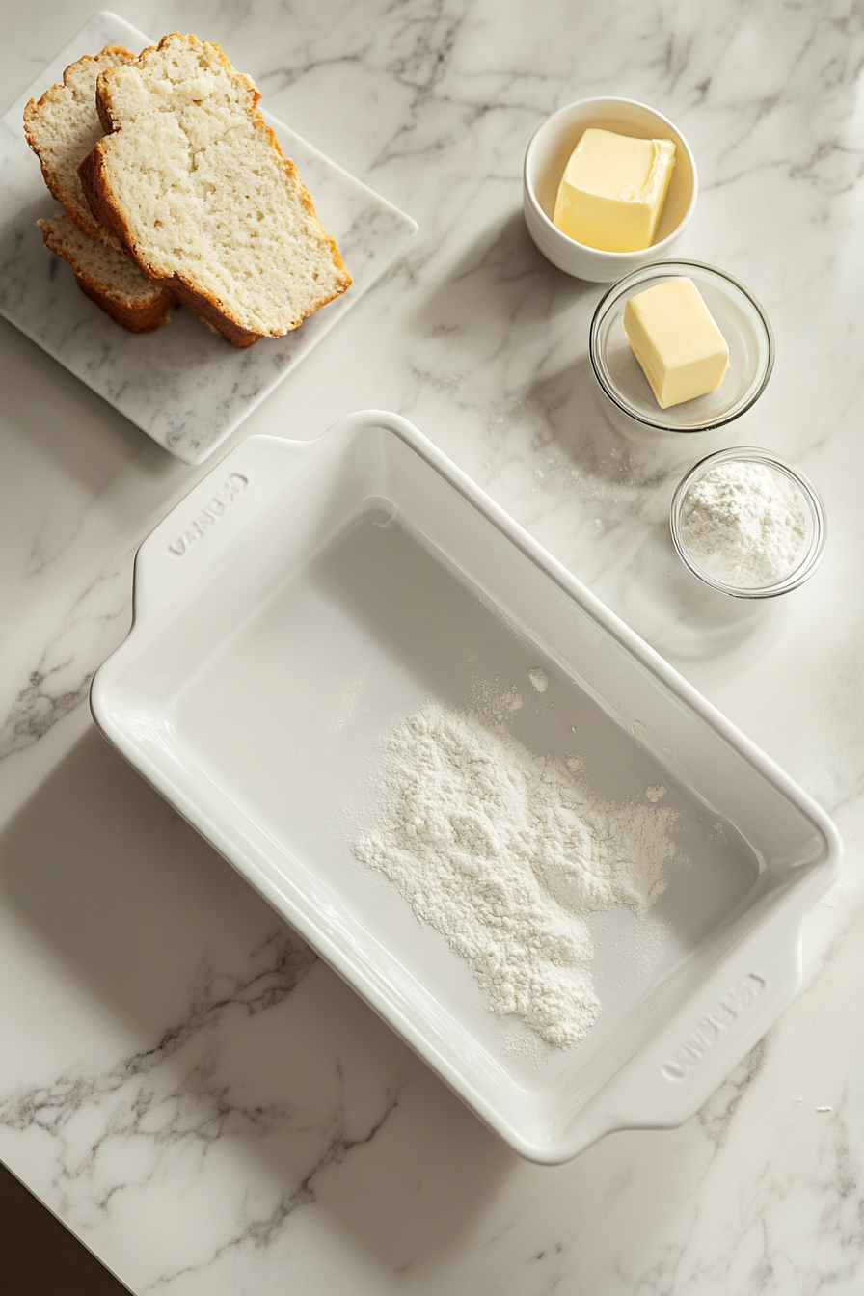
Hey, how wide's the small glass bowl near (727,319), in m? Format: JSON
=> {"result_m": 0.09}
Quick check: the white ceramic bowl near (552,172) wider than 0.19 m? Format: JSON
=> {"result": false}
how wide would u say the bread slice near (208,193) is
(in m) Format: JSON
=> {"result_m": 0.08}
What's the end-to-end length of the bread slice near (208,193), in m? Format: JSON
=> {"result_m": 0.14}
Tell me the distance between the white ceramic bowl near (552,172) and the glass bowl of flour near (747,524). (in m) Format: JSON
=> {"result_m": 0.19}
